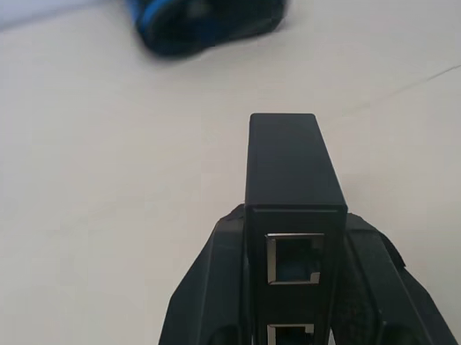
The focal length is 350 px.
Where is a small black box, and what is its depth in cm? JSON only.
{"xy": [295, 202], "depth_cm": 6.8}
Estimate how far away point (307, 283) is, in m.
0.07
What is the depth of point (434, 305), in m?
0.06
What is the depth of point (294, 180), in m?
0.07
